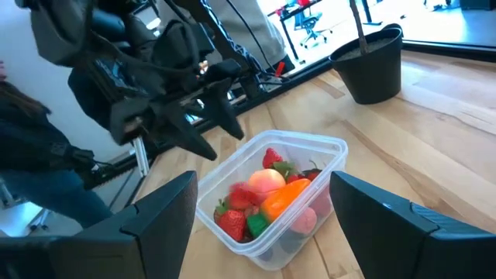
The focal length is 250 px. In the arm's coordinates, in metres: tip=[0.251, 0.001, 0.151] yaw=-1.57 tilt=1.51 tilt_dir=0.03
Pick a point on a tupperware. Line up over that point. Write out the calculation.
Tupperware: pixel (310, 156)
Going straight down, the gripper lands: below the image
Error right in the image: about 0.021 m
Error up in the image: about 0.203 m
Image right, in the arm's axes = (cos(yaw), sin(yaw)) = (cos(-1.57), sin(-1.57)) = (0.001, -1.000)
Image up, in the arm's axes = (-sin(yaw), cos(yaw)) = (1.000, 0.001)
Move = error right * image right + error up * image up = 0.021 * (0.001, -1.000) + 0.203 * (1.000, 0.001) = (0.203, -0.021) m
Goal = tip + move = (0.251, 0.001) + (0.203, -0.021) = (0.454, -0.020) m
Distance to move = sqrt(0.203^2 + (-0.021)^2) = 0.204 m
Already lined up (within 0.02 m)? 0.204 >= 0.02, so no
